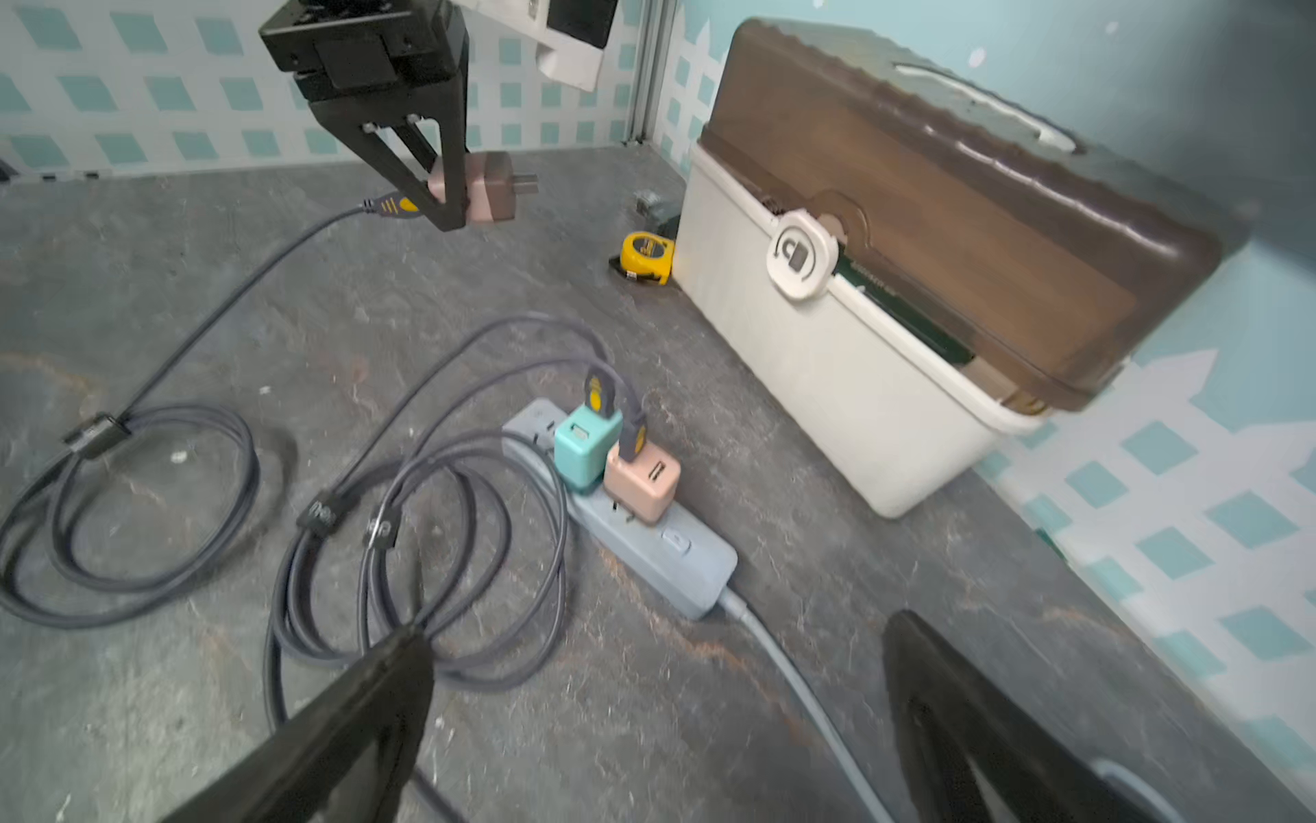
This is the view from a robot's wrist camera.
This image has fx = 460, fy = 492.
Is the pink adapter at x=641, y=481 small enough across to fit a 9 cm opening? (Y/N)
Y.

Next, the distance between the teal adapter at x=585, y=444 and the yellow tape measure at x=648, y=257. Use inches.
Just about 10.6 in.

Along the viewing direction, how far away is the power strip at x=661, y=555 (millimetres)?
281 mm from the camera.

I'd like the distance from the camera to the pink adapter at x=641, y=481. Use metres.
That's 0.259 m.

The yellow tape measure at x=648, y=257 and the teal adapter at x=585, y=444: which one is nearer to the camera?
Pretty sure it's the teal adapter.

